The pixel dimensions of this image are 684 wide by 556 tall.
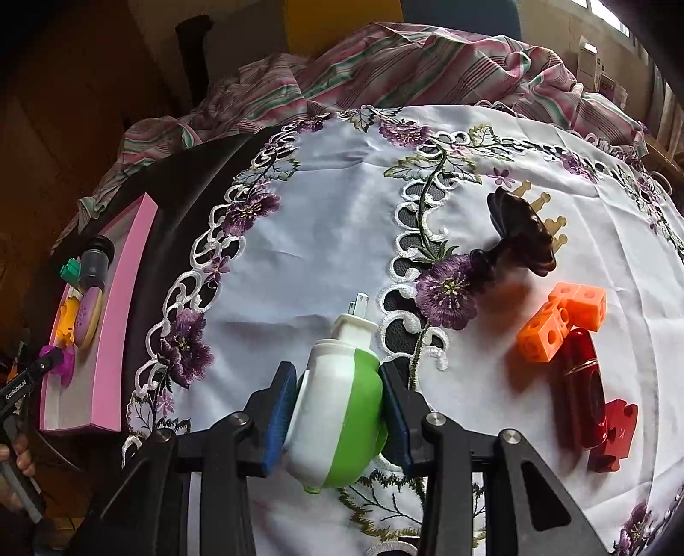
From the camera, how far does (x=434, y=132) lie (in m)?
0.253

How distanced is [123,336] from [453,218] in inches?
11.94

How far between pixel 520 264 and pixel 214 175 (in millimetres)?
357

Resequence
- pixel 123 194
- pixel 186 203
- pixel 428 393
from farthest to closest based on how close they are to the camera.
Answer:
1. pixel 123 194
2. pixel 186 203
3. pixel 428 393

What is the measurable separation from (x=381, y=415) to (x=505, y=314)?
0.347ft

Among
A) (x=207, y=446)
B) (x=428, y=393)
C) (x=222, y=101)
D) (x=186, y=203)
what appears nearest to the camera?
(x=207, y=446)

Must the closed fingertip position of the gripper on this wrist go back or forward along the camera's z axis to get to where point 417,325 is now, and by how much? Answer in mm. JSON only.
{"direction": "forward", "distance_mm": 22}

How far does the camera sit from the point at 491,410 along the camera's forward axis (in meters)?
0.117

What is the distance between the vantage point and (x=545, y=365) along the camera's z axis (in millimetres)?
120

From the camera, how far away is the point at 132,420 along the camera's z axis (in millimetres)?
143

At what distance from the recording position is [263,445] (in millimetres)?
69

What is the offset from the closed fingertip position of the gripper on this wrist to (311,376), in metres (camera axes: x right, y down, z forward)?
(-0.011, -0.006, -0.028)

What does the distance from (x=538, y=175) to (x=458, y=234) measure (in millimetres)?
149

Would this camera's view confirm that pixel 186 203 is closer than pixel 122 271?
No

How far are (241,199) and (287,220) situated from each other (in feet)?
0.237

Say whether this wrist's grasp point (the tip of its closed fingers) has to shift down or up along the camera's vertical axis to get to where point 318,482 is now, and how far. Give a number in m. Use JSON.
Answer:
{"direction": "down", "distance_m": 0.034}

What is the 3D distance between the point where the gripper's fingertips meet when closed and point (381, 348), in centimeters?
3.2

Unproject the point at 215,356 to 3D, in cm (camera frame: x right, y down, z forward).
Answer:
(-8.1, 3.8, 16.1)

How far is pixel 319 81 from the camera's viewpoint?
45.0 cm

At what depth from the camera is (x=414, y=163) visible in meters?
0.227

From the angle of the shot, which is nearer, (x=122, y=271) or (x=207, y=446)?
(x=207, y=446)

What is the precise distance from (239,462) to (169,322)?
16.4 cm

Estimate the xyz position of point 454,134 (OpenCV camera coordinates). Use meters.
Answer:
(0.142, -0.196, 0.246)

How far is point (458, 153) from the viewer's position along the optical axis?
0.226 metres

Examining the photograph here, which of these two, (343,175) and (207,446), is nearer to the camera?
(207,446)

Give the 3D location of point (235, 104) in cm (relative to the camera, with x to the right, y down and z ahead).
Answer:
(-24.8, -48.0, 48.3)

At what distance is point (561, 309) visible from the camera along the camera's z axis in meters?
0.113
